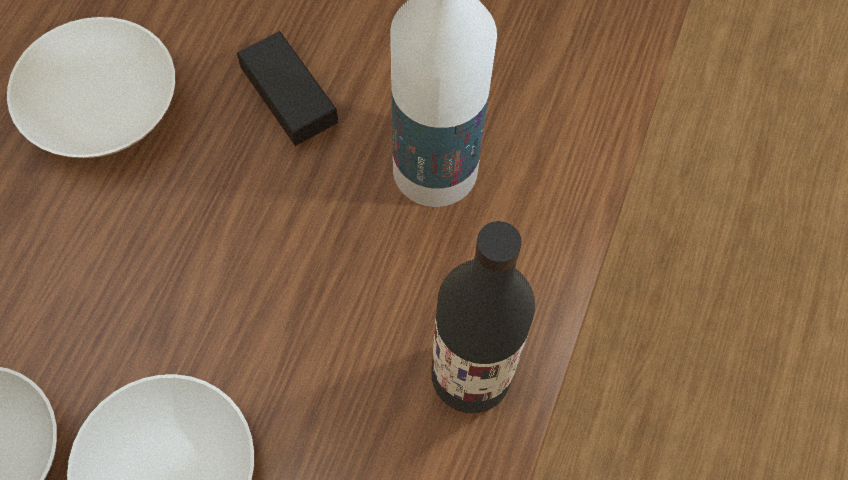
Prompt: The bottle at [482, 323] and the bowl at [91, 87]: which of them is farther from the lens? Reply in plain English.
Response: It's the bowl.

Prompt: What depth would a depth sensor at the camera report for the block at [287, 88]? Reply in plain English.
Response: 40.9 inches or so.

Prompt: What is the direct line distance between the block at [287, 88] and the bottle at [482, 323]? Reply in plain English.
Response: They're about 16.3 inches apart.

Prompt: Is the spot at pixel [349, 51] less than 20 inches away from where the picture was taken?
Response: No

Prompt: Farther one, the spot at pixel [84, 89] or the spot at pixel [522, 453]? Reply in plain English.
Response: The farther one is the spot at pixel [84, 89].

